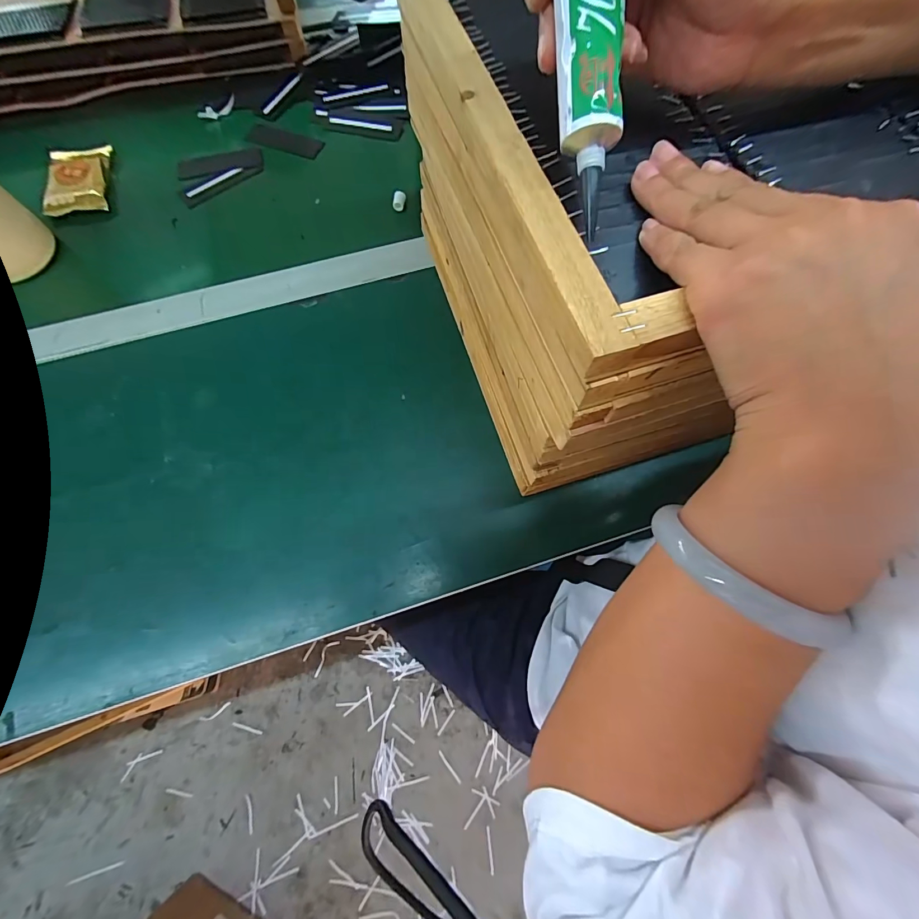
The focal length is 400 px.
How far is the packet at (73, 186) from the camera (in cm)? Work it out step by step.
Edge pixels: (62, 151), (62, 217)
Physical size: about 7.3 cm
Size in pixels = 217 - 151 = 66 px
Distance = focal length * physical size / size in pixels = 400 * 7.3 / 66 = 44.2 cm
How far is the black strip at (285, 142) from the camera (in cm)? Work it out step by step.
Edge pixels: (249, 131), (321, 151)
Physical size: about 8.8 cm
Size in pixels = sqrt((321 - 249)^2 + (151 - 131)^2) = 75 px
Distance = focal length * physical size / size in pixels = 400 * 8.8 / 75 = 46.9 cm
